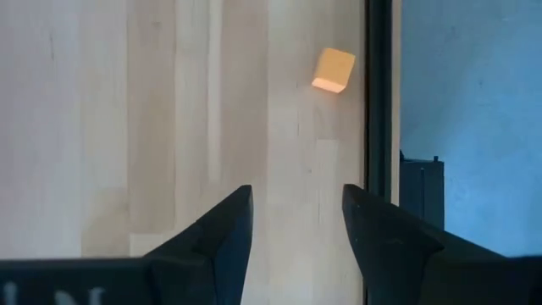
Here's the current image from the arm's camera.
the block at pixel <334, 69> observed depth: 25 centimeters
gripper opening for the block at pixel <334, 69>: 3 centimeters
